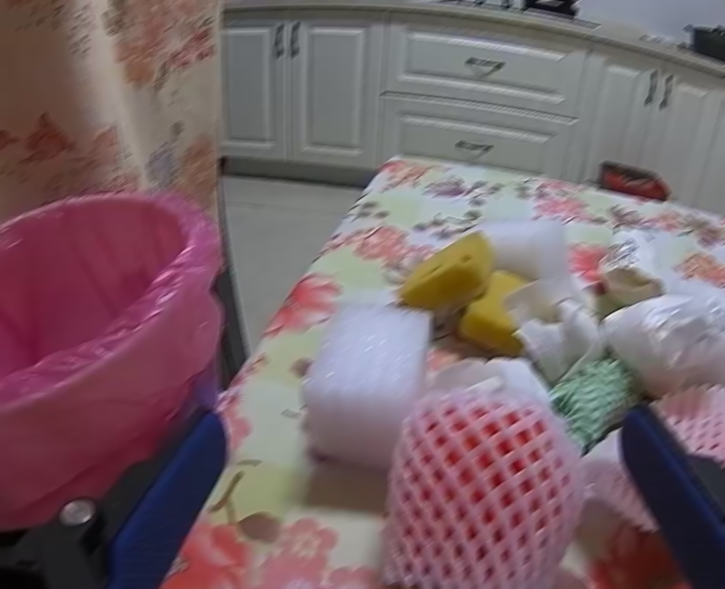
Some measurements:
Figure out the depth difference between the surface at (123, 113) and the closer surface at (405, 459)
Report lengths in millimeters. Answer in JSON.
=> {"answer_mm": 252}
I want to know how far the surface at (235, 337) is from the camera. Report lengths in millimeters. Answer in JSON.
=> {"answer_mm": 887}
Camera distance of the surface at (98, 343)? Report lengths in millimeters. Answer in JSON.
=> {"answer_mm": 195}
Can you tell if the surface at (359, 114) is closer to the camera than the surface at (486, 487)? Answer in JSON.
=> {"answer": false}
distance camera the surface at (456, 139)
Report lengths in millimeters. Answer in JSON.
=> {"answer_mm": 1691}
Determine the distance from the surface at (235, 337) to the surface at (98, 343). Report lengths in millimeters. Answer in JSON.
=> {"answer_mm": 705}
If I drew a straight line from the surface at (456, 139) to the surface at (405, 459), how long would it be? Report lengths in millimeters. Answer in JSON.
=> {"answer_mm": 1678}
